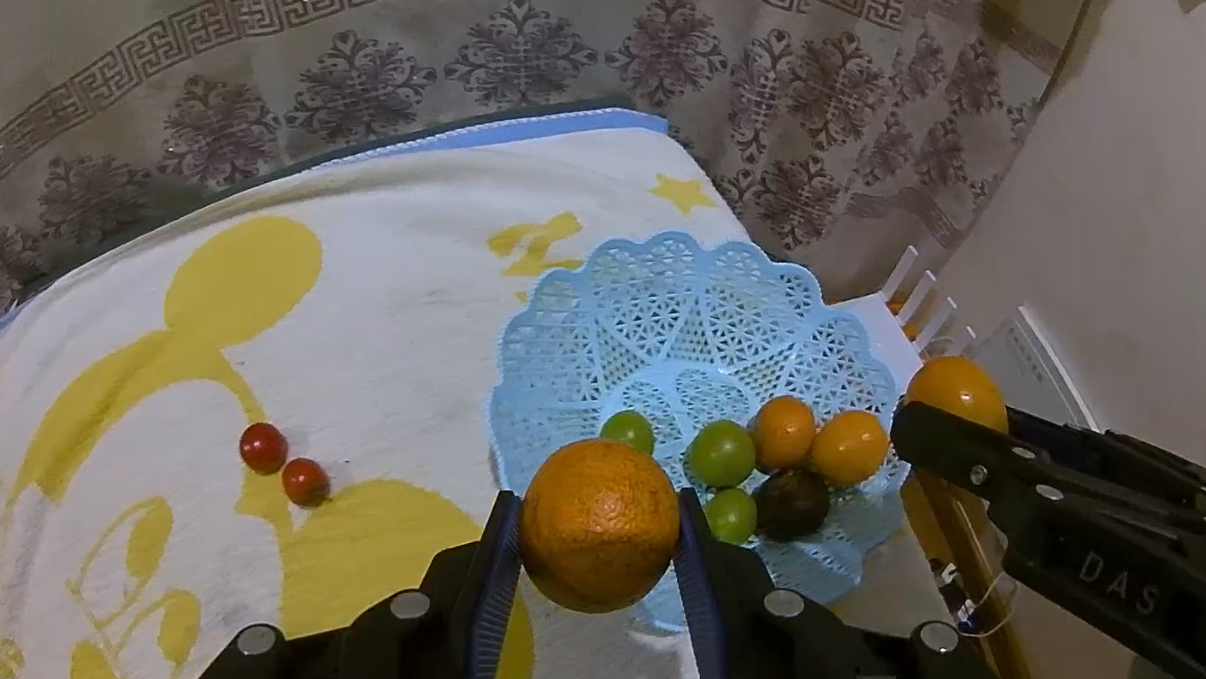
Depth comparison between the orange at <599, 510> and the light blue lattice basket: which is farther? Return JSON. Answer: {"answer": "light blue lattice basket"}
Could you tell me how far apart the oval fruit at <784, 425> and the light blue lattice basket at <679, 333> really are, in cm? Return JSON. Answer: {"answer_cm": 8.7}
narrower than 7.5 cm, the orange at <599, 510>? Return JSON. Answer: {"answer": true}
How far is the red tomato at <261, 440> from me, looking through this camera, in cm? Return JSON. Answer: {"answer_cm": 25.3}
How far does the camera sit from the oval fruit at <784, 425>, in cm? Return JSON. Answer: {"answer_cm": 26.0}
